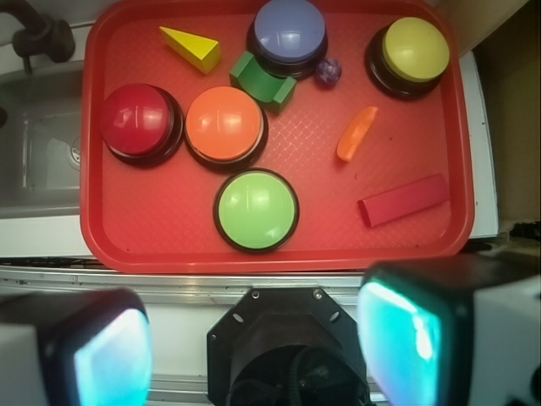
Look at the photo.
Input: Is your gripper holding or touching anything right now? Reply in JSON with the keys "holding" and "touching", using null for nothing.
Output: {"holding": null, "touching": null}
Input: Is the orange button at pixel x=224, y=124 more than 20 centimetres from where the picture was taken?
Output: Yes.
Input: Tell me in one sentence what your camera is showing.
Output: A red tray beside a sink holds five round push buttons in different colours along with a few small colourful objects, with the open gripper in front of it.
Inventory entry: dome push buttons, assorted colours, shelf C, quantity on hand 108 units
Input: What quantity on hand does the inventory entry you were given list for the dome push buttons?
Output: 108 units
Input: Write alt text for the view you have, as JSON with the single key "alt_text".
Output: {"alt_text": "Overhead view of a red tray with colourful dome buttons and small toy-like pieces, next to a sink, with a robot gripper at the bottom edge."}
